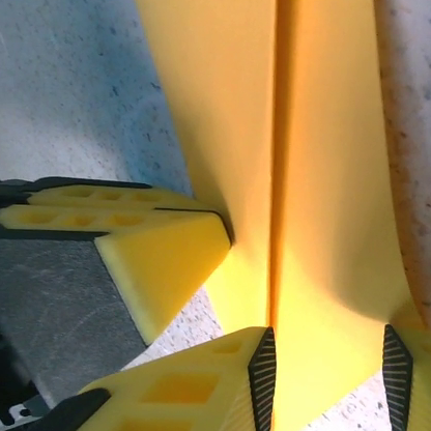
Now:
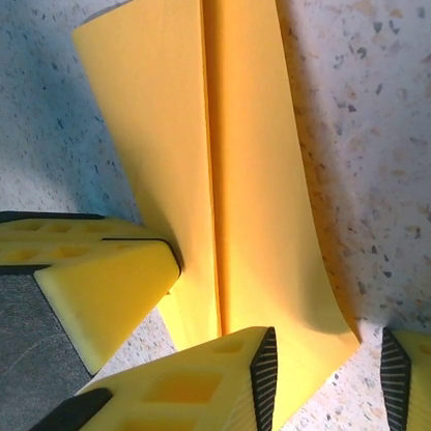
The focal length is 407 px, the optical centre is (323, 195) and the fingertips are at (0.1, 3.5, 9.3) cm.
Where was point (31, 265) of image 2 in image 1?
[89, 232]
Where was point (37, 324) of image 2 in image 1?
[96, 292]
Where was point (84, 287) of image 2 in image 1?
[141, 256]
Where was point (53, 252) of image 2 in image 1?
[108, 219]
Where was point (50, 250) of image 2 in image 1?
[104, 217]
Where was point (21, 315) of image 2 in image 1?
[80, 282]
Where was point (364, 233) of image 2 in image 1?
out of view
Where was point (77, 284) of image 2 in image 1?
[135, 253]
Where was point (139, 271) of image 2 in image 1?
[191, 241]
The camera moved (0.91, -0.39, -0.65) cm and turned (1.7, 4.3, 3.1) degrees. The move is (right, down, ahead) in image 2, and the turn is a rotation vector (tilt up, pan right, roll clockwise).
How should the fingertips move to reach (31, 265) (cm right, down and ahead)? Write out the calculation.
In image 1: (89, 232)
Lens distortion: small
Corrected for the turn = (89, 232) rotated by (-1.7, -4.3, -3.1) degrees = (48, 260)
Parallax in x = 48 − 31 = 17 px
Pixels from centre = 48 − 323 = -275 px
Depth = (focal length × move right − pixels from centre × move ahead) / parallax = (407 × 0.91 − (-275) × (-0.65)) / 17 = (370.37 − 178.75) / 17 = 191.62 / 17 = 11.3 cm
Right of the camera ≈ -8.3 cm
Down from the camera ≈ 2.0 cm
Offset = (right, down, depth) − fingertips = (-8.3, 2.0, 11.3) − (0.1, 3.5, 9.3) = (-8.4, -1.5, 2.0) cm
Between the fingers? no
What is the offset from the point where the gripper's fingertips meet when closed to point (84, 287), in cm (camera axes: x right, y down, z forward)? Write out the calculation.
In image 1: (141, 256)
Lens distortion: small
Corrected for the turn = (141, 256) rotated by (-1.7, -4.3, -3.1) degrees = (106, 282)
Parallax in x = 106 − 84 = 22 px
Pixels from centre = 106 − 323 = -217 px
Depth = (focal length × move right − pixels from centre × move ahead) / parallax = (407 × 0.91 − (-217) × (-0.65)) / 22 = (370.37 − 141.05) / 22 = 229.32 / 22 = 10.4 cm
Right of the camera = (x − centre x) × depth / focal length = (84 − 323) × 10.4 / 407 = -6.1 cm
Down from the camera = (y − centre y) × depth / focal length = (287 − 195) × 10.4 / 407 = 2.4 cm
Offset = (right, down, depth) − fingertips = (-6.1, 2.4, 10.4) − (0.1, 3.5, 9.3) = (-6.2, -1.1, 1.1) cm
Between the fingers? no
